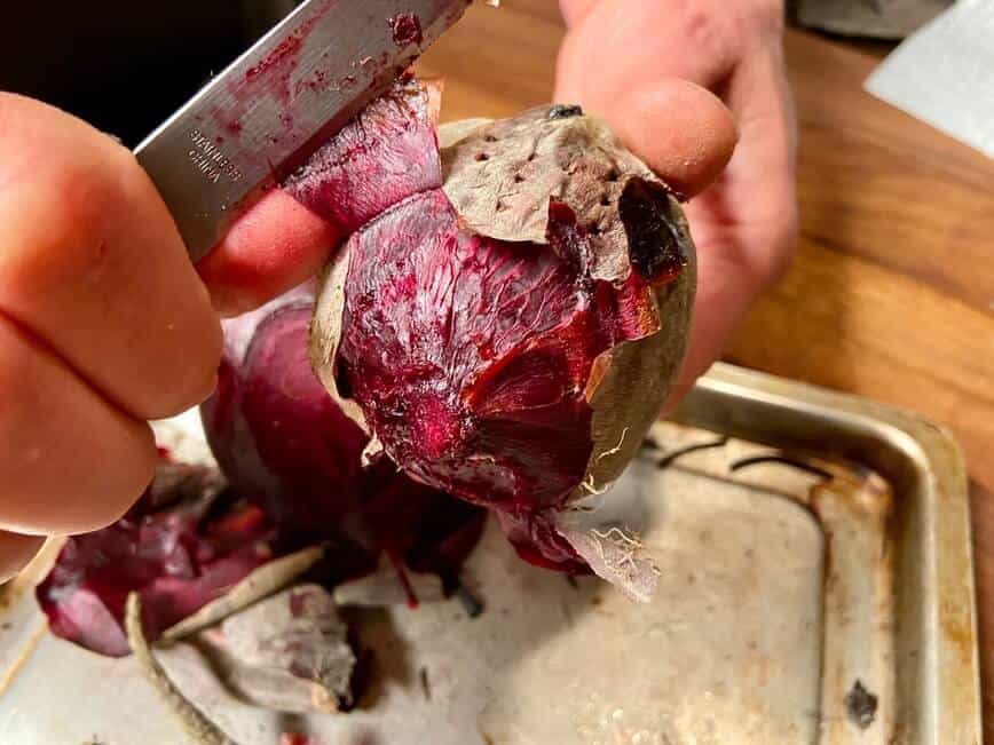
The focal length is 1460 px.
In the real scene, the roasted beet at (511, 319) and the spot at (550, 319) are separated by 0.3 inches, point to point.
From where the picture was taken, the spot at (297, 396) is about 15.2 inches away.
The roasted beet at (511, 319) appears at a camera distance of 11.2 inches.
